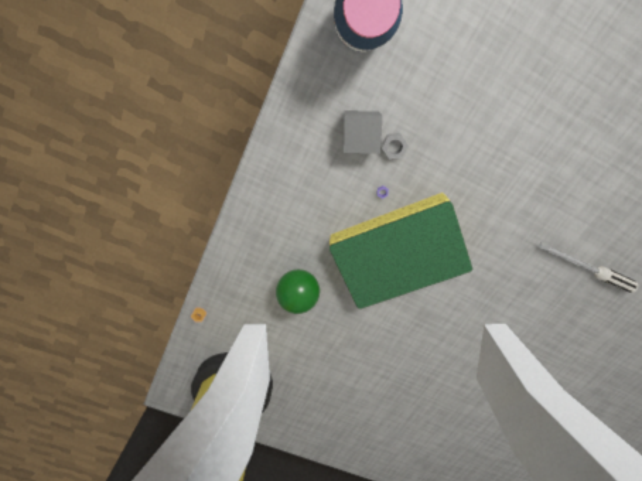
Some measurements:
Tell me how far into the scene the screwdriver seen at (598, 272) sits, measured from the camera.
36.2 centimetres
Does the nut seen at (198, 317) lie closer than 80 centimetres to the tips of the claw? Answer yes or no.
yes
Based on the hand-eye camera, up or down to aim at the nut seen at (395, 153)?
up
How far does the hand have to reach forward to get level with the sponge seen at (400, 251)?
22.3 centimetres
